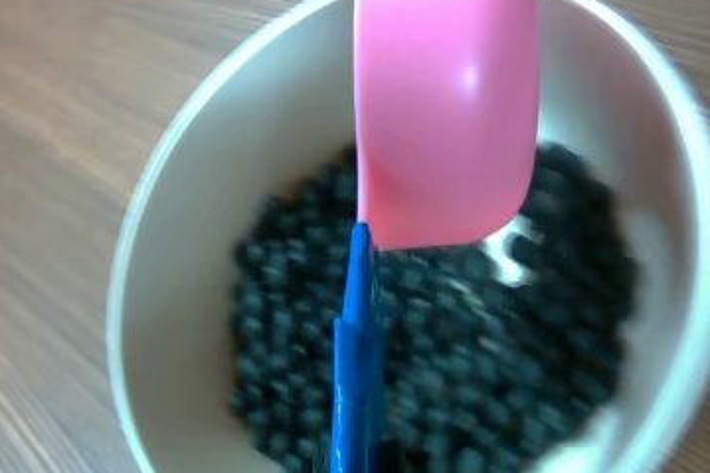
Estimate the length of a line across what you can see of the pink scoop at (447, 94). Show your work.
True size ≈ 3.6 cm
Opposite edges: (356, 94), (538, 94)
Apparent size = 538 - 356 = 182 px
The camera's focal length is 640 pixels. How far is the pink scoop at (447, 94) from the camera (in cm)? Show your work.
Distance = focal length · true size / apparent size = 640 · 3.6 / 182 = 12.7 cm
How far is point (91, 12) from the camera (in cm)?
42.9
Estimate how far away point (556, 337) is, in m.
0.22
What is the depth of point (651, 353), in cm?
21.3
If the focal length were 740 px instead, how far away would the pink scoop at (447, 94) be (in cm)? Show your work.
Distance = focal length · true size / apparent size = 740 · 3.6 / 182 = 14.6 cm
